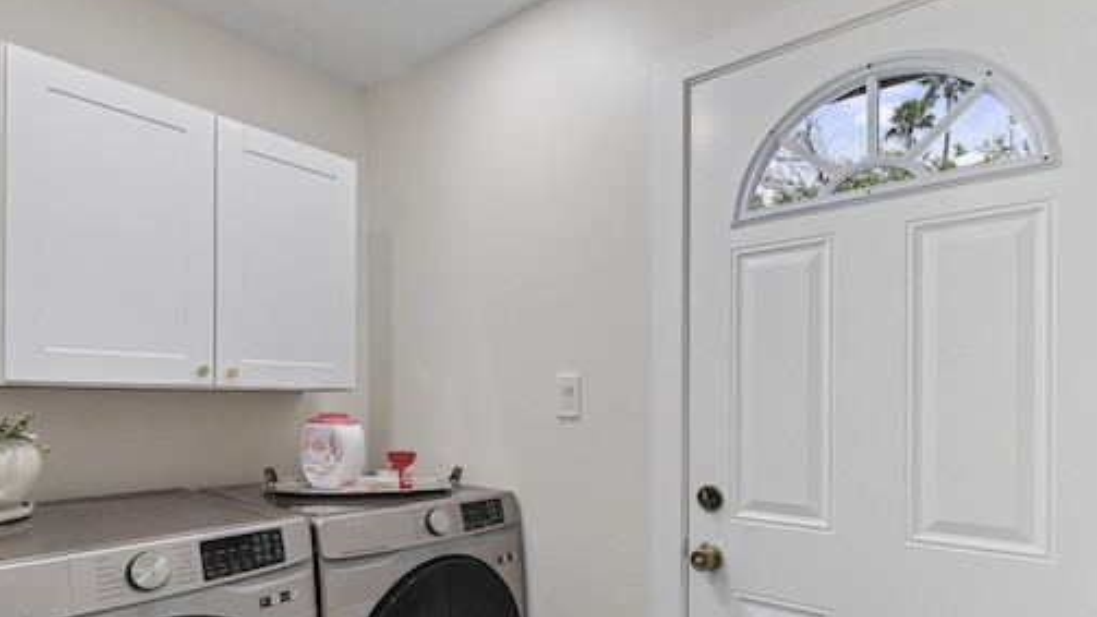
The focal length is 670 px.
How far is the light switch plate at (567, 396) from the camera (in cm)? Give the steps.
Endpoints: (569, 372), (569, 419)
True size ≈ 13.5 cm
Apparent size = 419 - 372 = 47 px
Distance from the camera = focal length × true size / apparent size = 670 × 13.5 / 47 = 192.4 cm
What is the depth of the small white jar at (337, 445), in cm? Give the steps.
Endpoints: (333, 411), (333, 489)
True size ≈ 22.1 cm
Apparent size = 489 - 411 = 78 px
Distance from the camera = focal length × true size / apparent size = 670 × 22.1 / 78 = 189.8 cm
